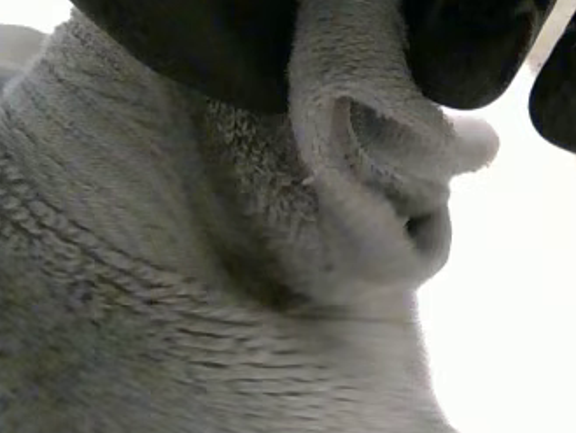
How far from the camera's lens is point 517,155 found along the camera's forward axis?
543 millimetres

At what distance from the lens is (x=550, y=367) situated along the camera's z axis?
0.401 m

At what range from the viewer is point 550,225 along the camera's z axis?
510 millimetres

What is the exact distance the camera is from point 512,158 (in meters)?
0.536

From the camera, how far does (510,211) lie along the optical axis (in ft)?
1.573

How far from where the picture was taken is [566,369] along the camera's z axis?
16.15 inches

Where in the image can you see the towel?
(342,167)
